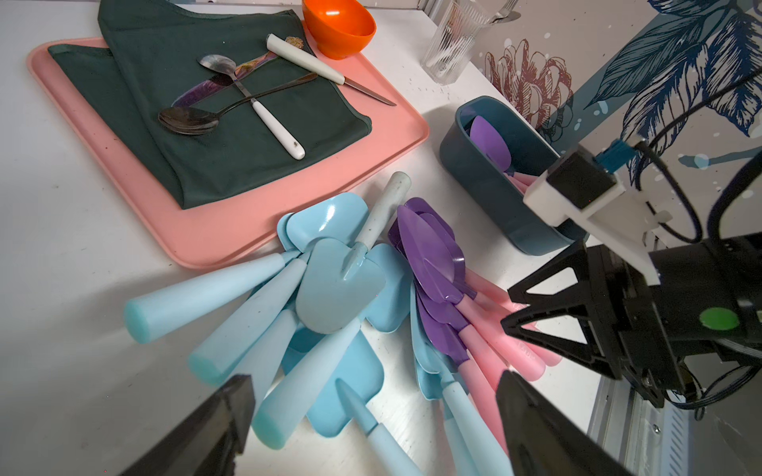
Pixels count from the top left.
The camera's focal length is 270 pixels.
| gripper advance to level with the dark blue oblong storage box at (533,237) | 0.26 m |
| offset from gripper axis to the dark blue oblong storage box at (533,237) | 0.21 m to the right / 0.08 m down |
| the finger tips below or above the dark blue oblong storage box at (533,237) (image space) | below |
